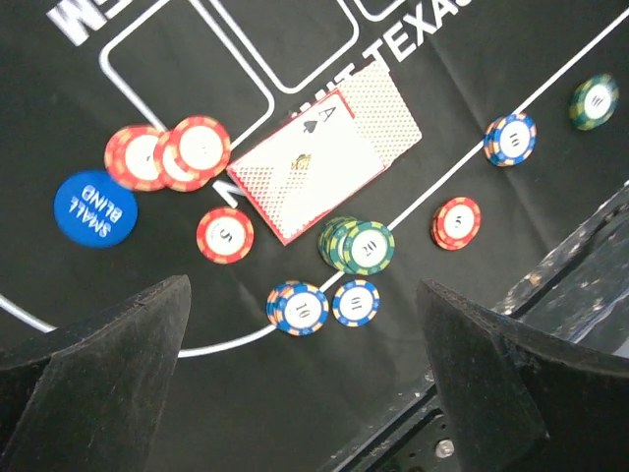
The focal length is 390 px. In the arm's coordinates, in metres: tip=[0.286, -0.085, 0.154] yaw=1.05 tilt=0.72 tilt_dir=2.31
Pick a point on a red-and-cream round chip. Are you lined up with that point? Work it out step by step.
Red-and-cream round chip: at (226, 230)
Spot straight below the gripper: (255, 229)
Gap right in the picture ≈ -0.021 m
Gap up in the picture ≈ 0.000 m
Picture right, in the arm's axes = (cos(yaw), sin(yaw)) = (cos(1.05), sin(1.05)) = (0.498, 0.867)
Picture up, in the arm's axes = (-sin(yaw), cos(yaw)) = (-0.867, 0.498)
Move = gap right × picture right + gap up × picture up = -0.021 × (0.498, 0.867) + 0.000 × (-0.867, 0.498) = (-0.010, -0.018) m
Goal = tip + move = (0.286, -0.085) + (-0.010, -0.018) = (0.276, -0.103) m
Distance to move = √((-0.010)² + (-0.018)²) = 0.021 m
Lined up (within 0.02 m)? 0.021 ≥ 0.02, so no
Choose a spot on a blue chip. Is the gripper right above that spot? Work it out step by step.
Blue chip: at (357, 299)
Spot straight below the gripper: (255, 229)
Gap right in the picture ≈ 0.081 m
Gap up in the picture ≈ -0.061 m
Picture right, in the arm's axes = (cos(yaw), sin(yaw)) = (cos(1.05), sin(1.05)) = (0.498, 0.867)
Picture up, in the arm's axes = (-sin(yaw), cos(yaw)) = (-0.867, 0.498)
Move = gap right × picture right + gap up × picture up = 0.081 × (0.498, 0.867) + (-0.061) × (-0.867, 0.498) = (0.093, 0.040) m
Goal = tip + move = (0.286, -0.085) + (0.093, 0.040) = (0.379, -0.045) m
Distance to move = √(0.093² + 0.040²) = 0.101 m
Lined up (within 0.02 m)? 0.101 ≥ 0.02, so no
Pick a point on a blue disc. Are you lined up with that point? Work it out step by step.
Blue disc: at (94, 210)
Spot straight below the gripper: (255, 229)
Gap right in the picture ≈ -0.103 m
Gap up in the picture ≈ 0.016 m
Picture right, in the arm's axes = (cos(yaw), sin(yaw)) = (cos(1.05), sin(1.05)) = (0.498, 0.867)
Picture up, in the arm's axes = (-sin(yaw), cos(yaw)) = (-0.867, 0.498)
Move = gap right × picture right + gap up × picture up = -0.103 × (0.498, 0.867) + 0.016 × (-0.867, 0.498) = (-0.065, -0.081) m
Goal = tip + move = (0.286, -0.085) + (-0.065, -0.081) = (0.221, -0.166) m
Distance to move = √((-0.065)² + (-0.081)²) = 0.104 m
Lined up (within 0.02 m)? 0.104 ≥ 0.02, so no
